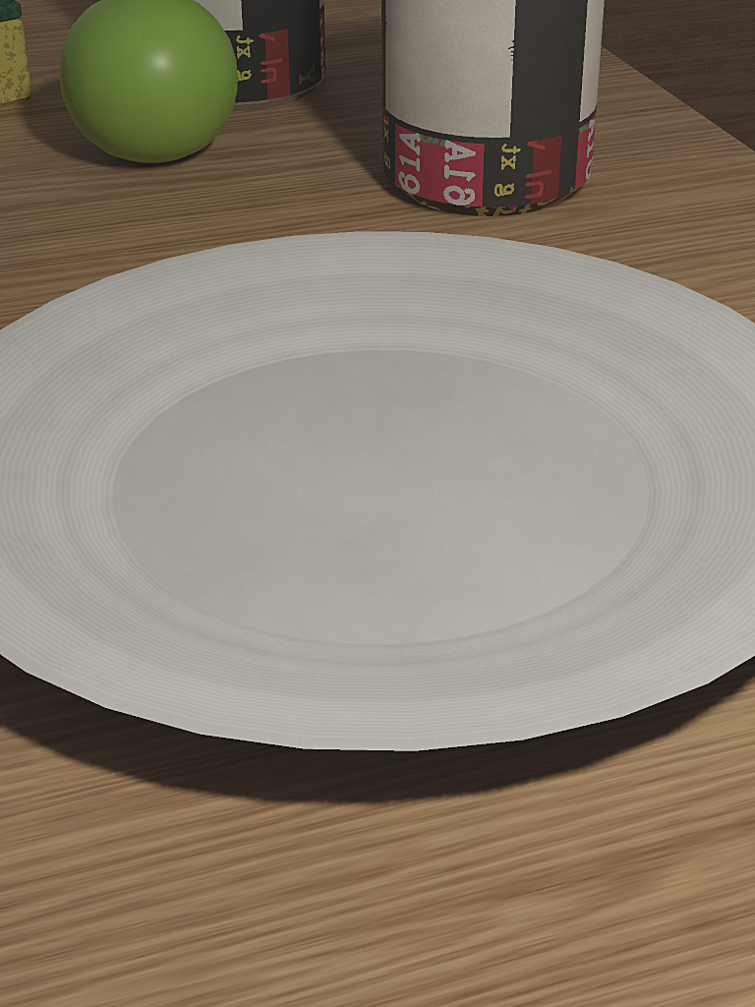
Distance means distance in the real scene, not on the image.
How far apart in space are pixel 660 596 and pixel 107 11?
32.2cm

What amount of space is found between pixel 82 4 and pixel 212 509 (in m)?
0.449

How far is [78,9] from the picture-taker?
745 millimetres

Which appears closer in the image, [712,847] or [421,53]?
[712,847]

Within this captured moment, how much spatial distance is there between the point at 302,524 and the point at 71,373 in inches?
3.50

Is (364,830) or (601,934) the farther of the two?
(364,830)

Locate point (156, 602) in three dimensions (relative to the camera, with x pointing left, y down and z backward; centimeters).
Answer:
(4.9, 2.2, -35.1)

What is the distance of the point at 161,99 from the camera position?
1.797 ft

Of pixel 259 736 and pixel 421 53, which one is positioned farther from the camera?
pixel 421 53

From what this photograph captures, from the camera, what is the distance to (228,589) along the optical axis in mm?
359

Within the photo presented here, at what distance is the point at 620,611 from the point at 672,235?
0.221 metres

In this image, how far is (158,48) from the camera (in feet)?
1.784

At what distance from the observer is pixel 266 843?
0.299m

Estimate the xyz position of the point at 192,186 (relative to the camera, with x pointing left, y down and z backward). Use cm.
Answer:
(6.6, -11.4, -56.5)

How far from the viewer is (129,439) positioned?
413 millimetres

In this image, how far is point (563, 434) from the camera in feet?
1.359

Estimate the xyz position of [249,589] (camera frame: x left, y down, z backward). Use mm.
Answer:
(29, 20, -359)

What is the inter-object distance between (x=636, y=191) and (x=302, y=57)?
0.154 metres

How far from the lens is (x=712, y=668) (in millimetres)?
312

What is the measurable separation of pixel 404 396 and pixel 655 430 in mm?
69

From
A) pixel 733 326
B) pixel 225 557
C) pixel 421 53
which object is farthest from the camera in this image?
pixel 421 53

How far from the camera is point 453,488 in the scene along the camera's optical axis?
1.289ft

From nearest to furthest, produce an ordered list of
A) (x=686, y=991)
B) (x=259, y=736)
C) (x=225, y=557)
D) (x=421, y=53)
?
(x=686, y=991) → (x=259, y=736) → (x=225, y=557) → (x=421, y=53)
